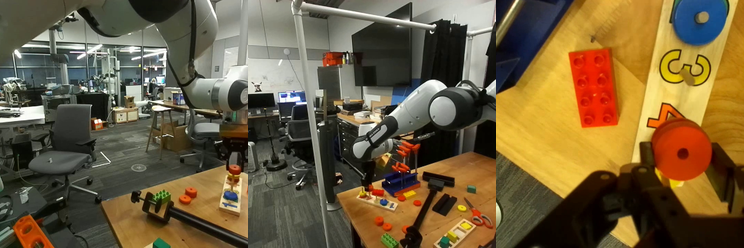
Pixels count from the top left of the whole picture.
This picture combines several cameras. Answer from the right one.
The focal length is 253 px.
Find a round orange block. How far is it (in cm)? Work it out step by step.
Location: (684, 161)
Edge pixels: (676, 117), (688, 180)
Apparent size = sqrt((688 - 676)^2 + (180 - 117)^2) = 64 px
Real size: about 4.3 cm
Depth = focal length * real size / apparent size = 253 * 4.3 / 64 = 17.0 cm
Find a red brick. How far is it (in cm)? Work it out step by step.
Location: (594, 88)
Edge pixels: (589, 50), (599, 127)
Apparent size = sqrt((599 - 589)^2 + (127 - 50)^2) = 78 px
Real size: about 6.3 cm
Depth = focal length * real size / apparent size = 253 * 6.3 / 78 = 20.4 cm
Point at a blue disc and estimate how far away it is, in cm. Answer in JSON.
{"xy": [700, 20], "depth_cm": 16.9}
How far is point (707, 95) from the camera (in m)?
0.21
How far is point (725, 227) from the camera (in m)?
0.09
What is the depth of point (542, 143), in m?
0.25
